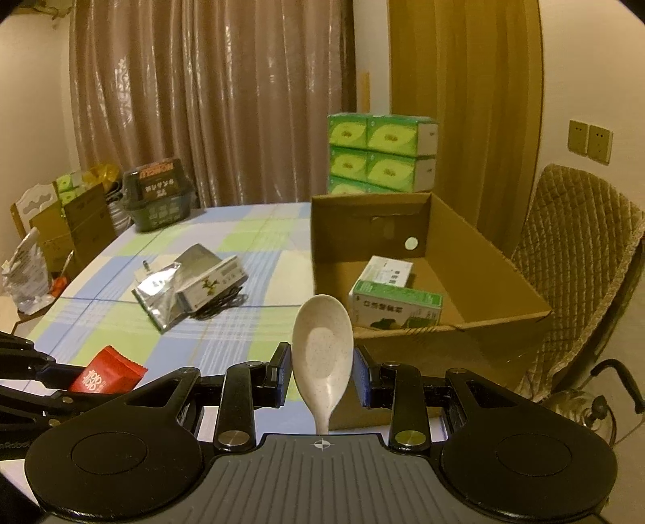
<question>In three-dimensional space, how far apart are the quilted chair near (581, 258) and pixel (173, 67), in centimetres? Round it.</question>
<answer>Roughly 189 centimetres.</answer>
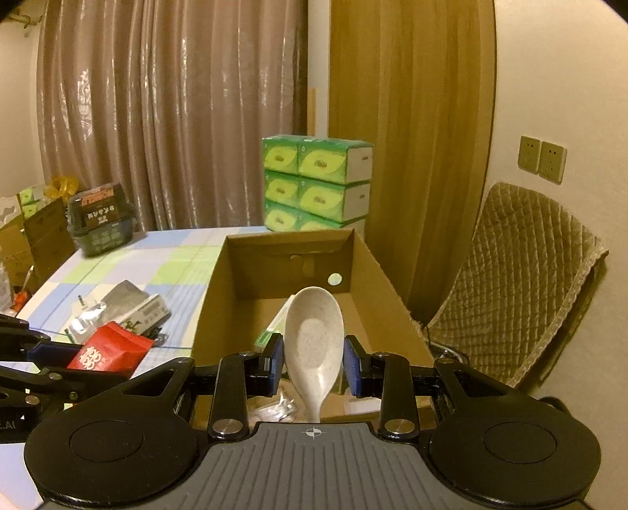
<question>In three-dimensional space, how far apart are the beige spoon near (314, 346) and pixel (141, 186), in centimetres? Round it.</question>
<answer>Roughly 168 centimetres.</answer>
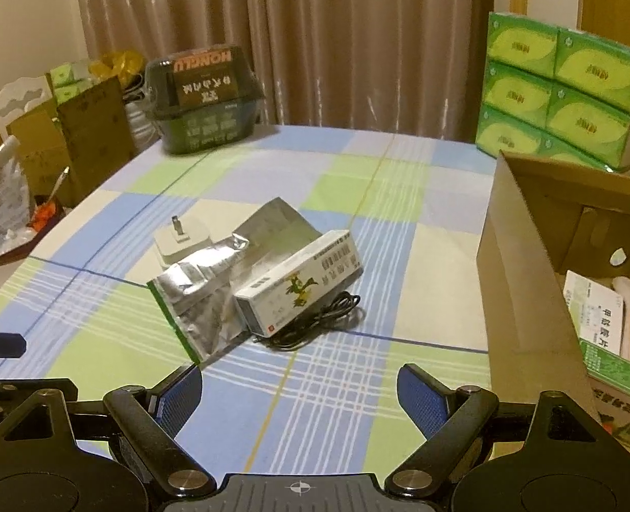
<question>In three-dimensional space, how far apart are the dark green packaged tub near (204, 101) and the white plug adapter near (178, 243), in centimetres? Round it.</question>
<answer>Roughly 31 centimetres.</answer>
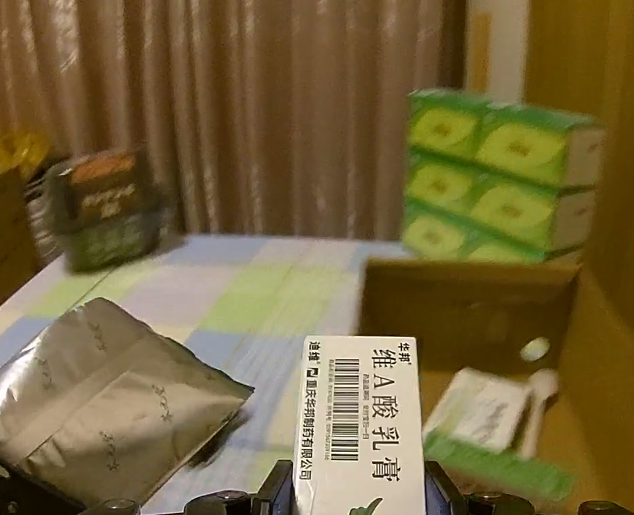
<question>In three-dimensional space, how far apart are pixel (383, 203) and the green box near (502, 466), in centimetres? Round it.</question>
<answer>Roughly 140 centimetres.</answer>
